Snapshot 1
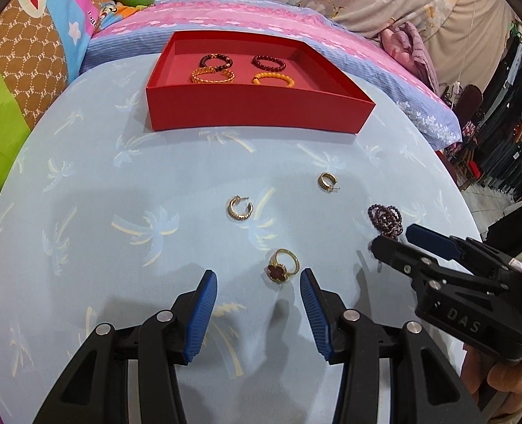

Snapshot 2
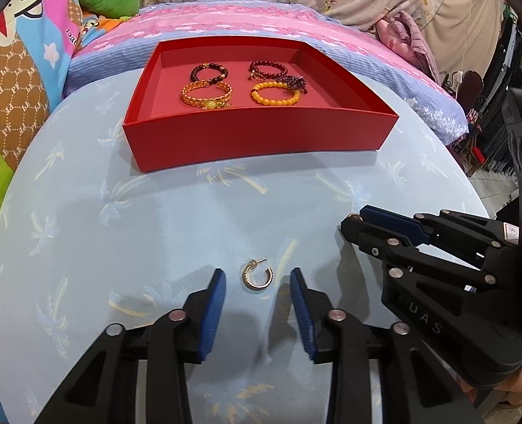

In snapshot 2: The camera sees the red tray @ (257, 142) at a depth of 164 mm.
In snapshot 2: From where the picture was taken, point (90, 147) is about 164 mm away.
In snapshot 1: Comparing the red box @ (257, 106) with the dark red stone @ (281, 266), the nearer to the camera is the dark red stone.
